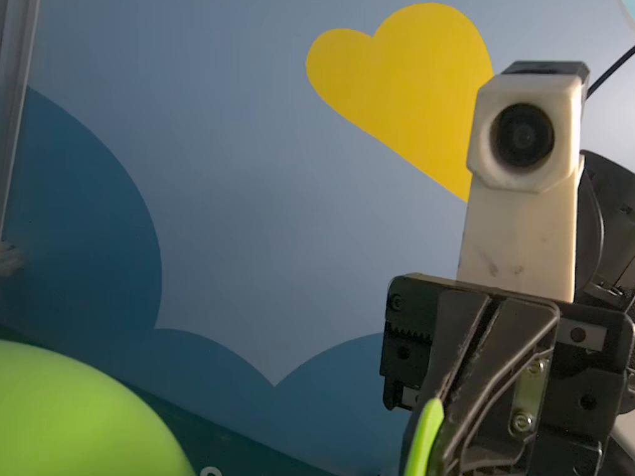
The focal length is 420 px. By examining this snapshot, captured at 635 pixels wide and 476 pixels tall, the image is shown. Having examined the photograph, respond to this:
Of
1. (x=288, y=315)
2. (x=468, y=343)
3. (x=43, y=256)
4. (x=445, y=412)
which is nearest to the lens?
(x=445, y=412)

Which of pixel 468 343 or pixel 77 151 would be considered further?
pixel 77 151

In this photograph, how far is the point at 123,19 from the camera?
2.125ft

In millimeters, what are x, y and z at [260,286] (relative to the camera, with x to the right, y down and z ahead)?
(-85, 77, 697)

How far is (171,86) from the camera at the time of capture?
2.150ft

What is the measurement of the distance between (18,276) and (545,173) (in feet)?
2.708

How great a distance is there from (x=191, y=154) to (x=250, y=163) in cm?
8.2

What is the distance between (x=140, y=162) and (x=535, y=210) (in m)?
0.630

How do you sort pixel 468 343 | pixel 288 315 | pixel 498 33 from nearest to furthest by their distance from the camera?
pixel 468 343
pixel 498 33
pixel 288 315

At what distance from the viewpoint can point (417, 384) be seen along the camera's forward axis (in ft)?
0.600

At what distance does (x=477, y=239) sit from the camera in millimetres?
164

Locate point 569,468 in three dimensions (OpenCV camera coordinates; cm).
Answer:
(9.6, 8.1, 13.6)

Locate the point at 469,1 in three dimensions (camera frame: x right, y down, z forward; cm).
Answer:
(19.3, -26.7, 55.9)

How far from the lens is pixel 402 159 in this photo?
61.3 cm

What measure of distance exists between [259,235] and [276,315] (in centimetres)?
12.2

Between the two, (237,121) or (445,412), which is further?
(237,121)

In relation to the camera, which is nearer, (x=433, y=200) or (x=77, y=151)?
(x=433, y=200)

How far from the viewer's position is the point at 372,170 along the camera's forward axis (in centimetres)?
62.4

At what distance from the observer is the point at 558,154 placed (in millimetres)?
139

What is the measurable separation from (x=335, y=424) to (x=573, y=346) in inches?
25.57

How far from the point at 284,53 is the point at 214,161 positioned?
0.166m

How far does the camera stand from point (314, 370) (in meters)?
0.713

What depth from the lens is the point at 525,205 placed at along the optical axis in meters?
0.152
